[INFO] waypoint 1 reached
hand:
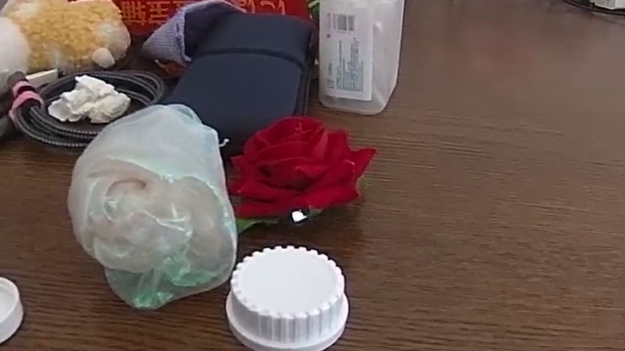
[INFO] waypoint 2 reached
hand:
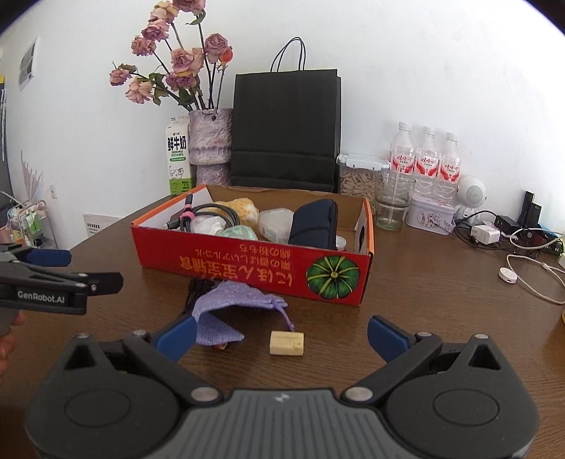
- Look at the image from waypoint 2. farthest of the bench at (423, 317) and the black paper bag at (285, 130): black paper bag
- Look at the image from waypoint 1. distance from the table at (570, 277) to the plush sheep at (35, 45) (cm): 34.4
